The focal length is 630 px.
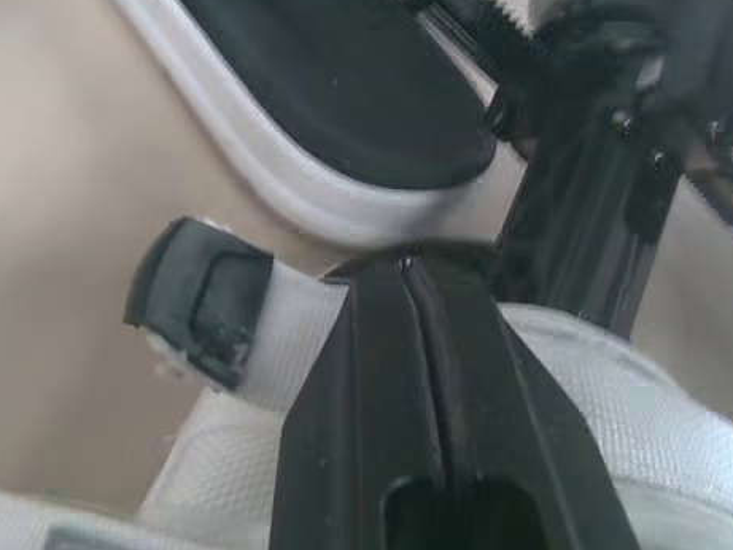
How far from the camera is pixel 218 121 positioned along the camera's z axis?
0.547ft

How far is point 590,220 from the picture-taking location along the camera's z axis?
13.3 cm

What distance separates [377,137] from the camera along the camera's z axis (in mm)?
166

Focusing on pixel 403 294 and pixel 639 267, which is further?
pixel 639 267

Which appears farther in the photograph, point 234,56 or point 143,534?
point 234,56

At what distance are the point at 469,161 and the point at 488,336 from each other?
11.0 centimetres

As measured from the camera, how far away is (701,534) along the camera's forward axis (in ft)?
0.27

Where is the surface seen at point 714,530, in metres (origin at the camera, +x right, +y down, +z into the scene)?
(0.046, 0.033, 0.083)

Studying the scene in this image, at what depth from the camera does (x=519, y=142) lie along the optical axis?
168 millimetres

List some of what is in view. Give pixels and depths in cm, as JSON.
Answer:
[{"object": "white strap", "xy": [269, 333], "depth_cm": 9.1}]

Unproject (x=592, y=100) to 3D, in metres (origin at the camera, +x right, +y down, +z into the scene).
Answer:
(0.051, -0.040, 0.141)

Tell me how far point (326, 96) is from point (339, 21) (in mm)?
34

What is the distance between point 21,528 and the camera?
2.91 inches

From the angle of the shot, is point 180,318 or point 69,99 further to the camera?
point 69,99

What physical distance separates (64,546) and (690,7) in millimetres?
145

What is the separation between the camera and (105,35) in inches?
7.34

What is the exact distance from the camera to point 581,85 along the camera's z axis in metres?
0.15

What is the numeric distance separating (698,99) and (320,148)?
3.34 inches
